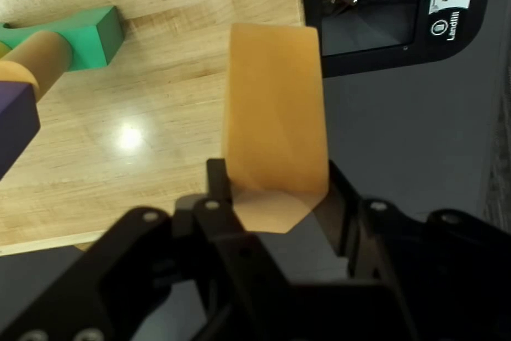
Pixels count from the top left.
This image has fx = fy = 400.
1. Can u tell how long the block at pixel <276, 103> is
3.6 inches, roughly.
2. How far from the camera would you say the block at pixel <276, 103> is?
About 6.5 inches.
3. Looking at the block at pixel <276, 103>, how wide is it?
Looks like 1.6 inches.
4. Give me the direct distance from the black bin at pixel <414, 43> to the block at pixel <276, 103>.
Around 34.6 inches, point to point.
